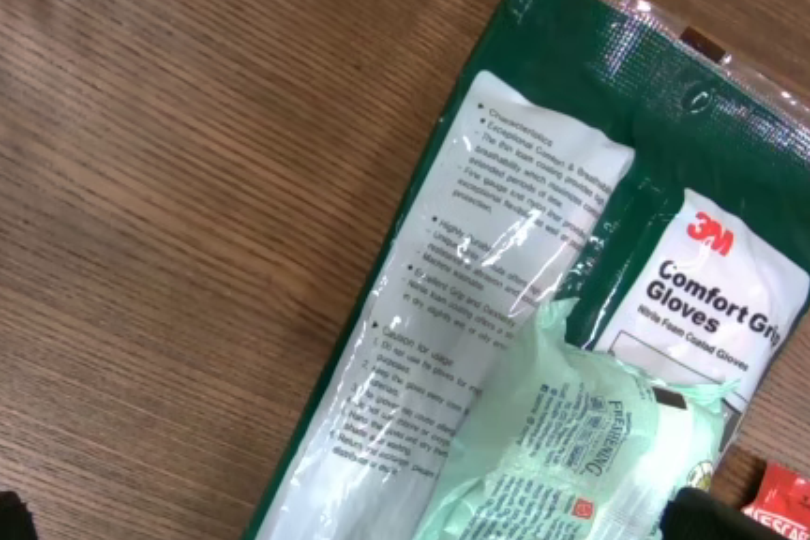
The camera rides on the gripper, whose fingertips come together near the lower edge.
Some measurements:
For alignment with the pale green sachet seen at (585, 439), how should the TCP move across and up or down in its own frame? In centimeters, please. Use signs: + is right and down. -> [5.8, 2.1]
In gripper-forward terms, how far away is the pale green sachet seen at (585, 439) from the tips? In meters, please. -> 0.049
